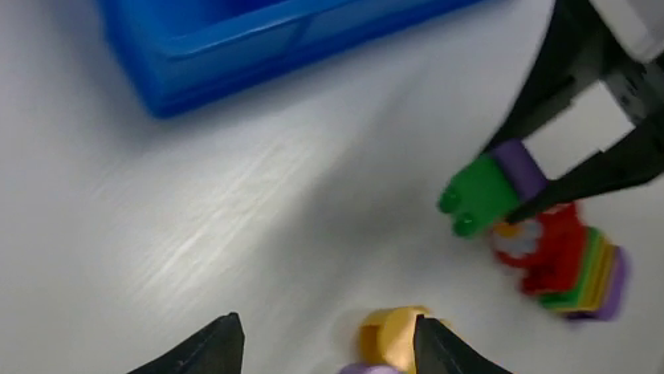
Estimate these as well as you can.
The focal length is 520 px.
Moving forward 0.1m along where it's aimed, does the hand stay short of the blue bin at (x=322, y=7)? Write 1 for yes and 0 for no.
1

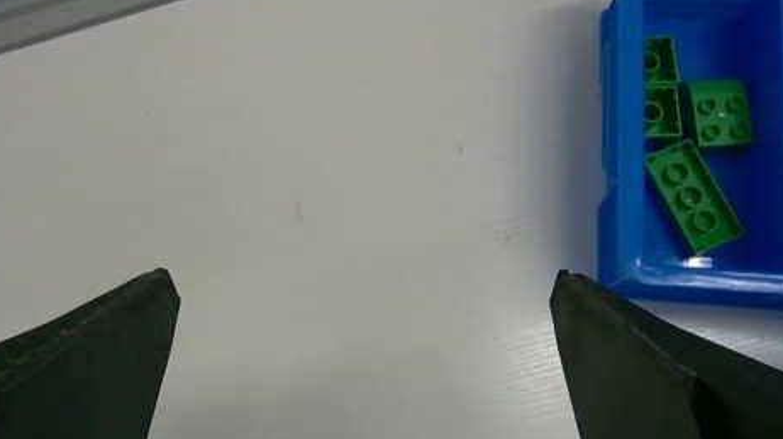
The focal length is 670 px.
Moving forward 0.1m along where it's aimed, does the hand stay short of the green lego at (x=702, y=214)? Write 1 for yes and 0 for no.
1

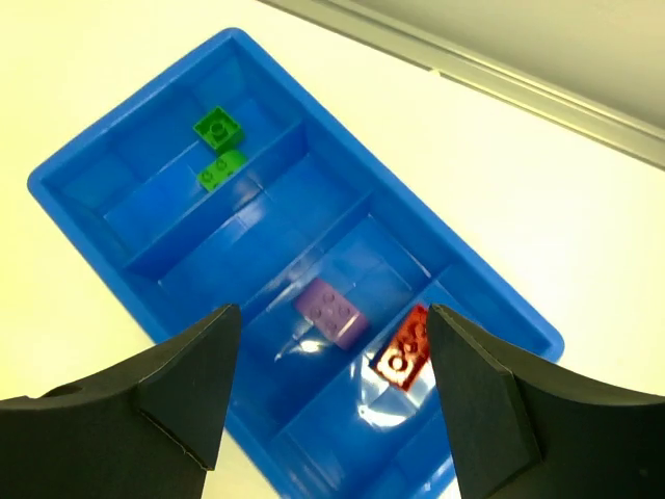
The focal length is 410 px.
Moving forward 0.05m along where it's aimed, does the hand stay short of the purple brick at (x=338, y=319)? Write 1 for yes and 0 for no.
1

